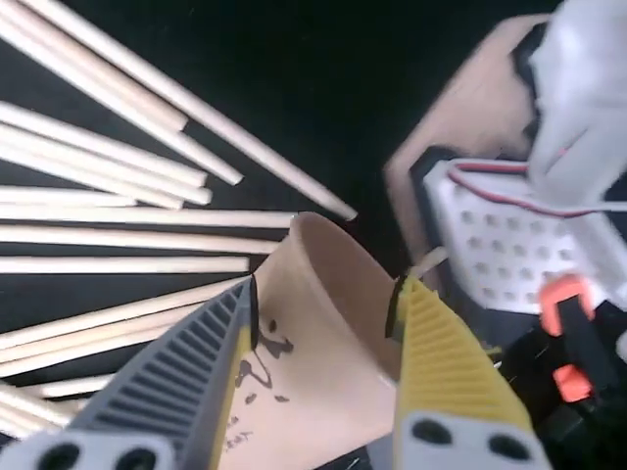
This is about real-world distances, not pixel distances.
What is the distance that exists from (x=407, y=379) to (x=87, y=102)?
151 millimetres

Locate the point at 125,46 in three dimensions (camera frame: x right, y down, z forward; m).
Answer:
(-0.065, -0.067, 0.166)

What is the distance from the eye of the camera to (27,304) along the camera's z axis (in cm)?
19.2

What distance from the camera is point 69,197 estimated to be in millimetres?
180

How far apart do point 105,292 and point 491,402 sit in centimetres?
16.2

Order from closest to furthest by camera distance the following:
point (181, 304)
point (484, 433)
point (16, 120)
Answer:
point (484, 433) → point (16, 120) → point (181, 304)

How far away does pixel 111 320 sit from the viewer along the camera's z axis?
0.195 m

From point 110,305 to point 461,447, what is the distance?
0.536ft

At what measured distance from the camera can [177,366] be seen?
0.313 ft

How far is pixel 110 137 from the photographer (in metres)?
0.174

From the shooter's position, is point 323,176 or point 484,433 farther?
point 323,176

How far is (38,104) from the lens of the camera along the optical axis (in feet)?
0.549

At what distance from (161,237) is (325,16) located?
0.111 m

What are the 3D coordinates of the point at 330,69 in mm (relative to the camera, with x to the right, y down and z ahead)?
(12, -64, 180)

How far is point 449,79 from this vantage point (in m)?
0.206

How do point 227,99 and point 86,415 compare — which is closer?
point 86,415

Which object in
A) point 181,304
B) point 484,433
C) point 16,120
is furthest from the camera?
point 181,304

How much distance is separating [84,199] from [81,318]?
0.054 m

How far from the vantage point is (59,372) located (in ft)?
0.660

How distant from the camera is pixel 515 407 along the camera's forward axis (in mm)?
82

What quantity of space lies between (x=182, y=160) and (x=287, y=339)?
0.289 feet

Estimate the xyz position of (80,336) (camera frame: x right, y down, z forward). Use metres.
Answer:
(-0.097, 0.048, 0.196)
